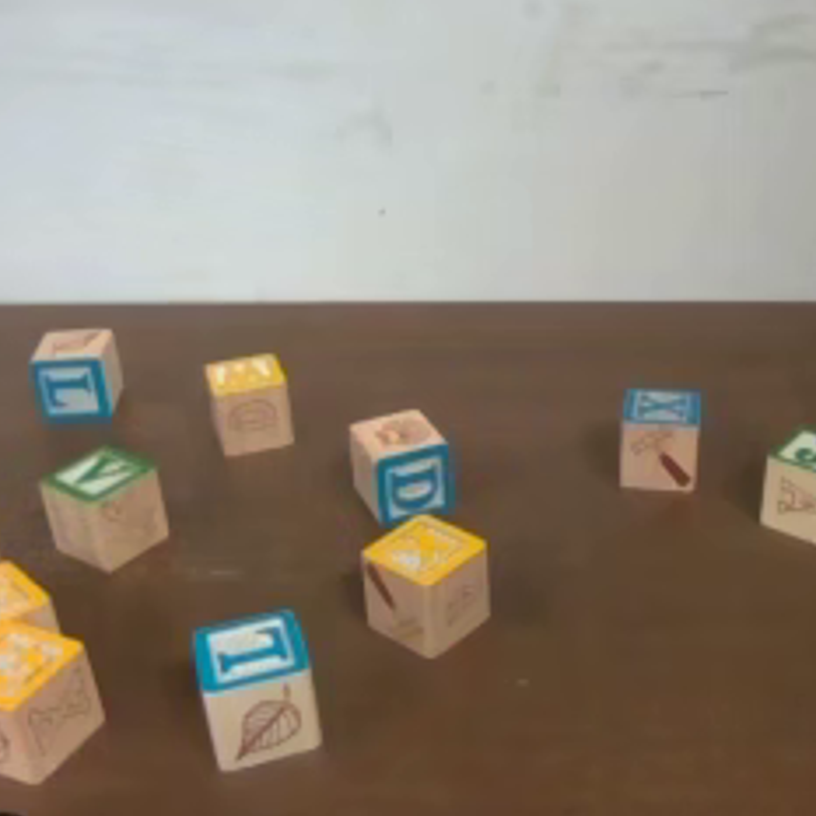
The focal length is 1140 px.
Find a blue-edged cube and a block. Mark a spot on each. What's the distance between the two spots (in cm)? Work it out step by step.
Blue-edged cube: pixel (75, 358), depth ≈ 49.6 cm
Block: pixel (19, 698), depth ≈ 31.2 cm
Offset across the image ≈ 12.1 cm
Depth offset = 49.6 - 31.2 = 18.4 cm
Distance = √(offset across the image² + depth offset²) = √(12.1² + 18.4²) = 22.0 cm
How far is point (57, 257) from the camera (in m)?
0.619
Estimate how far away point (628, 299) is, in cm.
63.3
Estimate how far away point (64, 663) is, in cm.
32.6
